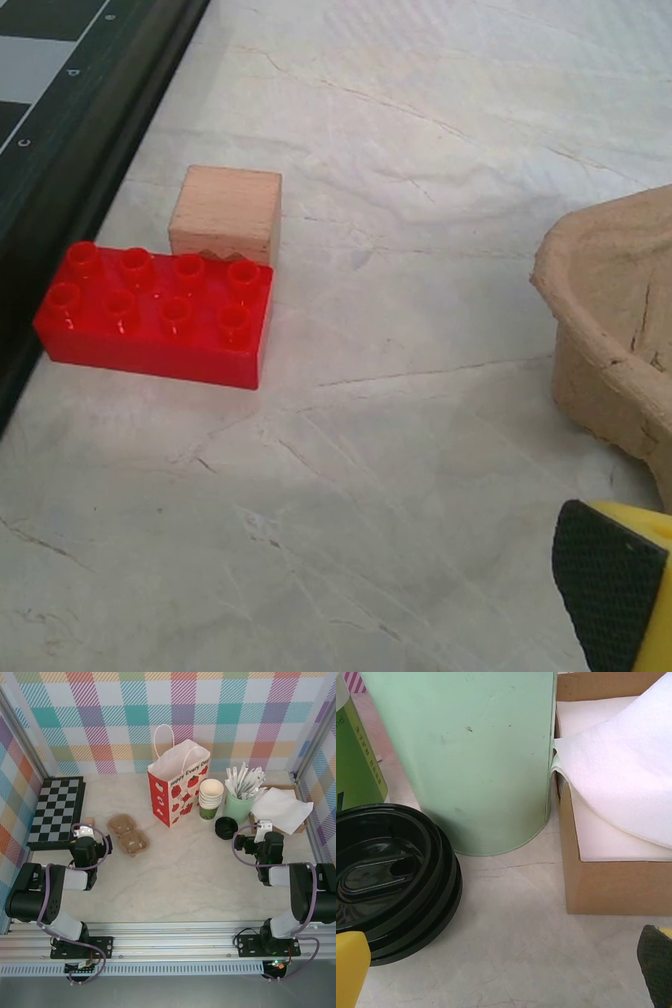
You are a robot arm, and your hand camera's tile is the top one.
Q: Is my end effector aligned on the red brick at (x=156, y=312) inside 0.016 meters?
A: No
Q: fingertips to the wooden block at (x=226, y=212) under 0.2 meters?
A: Yes
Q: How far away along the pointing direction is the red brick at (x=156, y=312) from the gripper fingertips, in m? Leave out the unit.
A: 0.083
